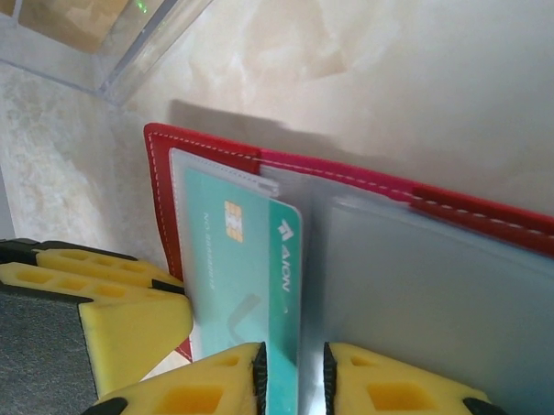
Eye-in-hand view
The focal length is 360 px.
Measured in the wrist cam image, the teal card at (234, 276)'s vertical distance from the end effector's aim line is 0.9 cm up.
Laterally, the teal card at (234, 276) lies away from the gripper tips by 1.9 cm to the left.
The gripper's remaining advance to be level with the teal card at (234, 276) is 2.5 cm.
